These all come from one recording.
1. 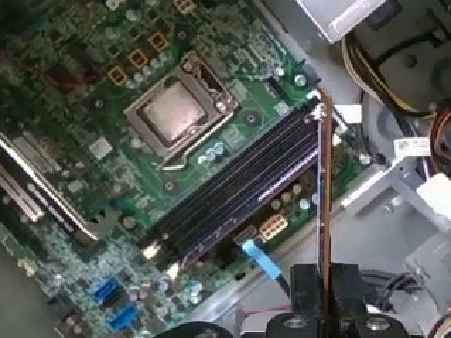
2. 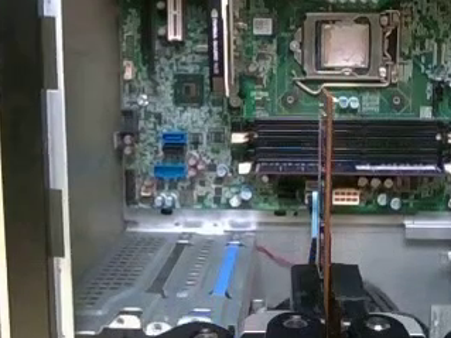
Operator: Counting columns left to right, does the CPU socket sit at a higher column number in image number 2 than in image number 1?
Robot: yes
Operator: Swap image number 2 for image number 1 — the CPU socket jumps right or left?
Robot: left
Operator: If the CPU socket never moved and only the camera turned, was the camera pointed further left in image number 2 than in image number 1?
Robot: yes
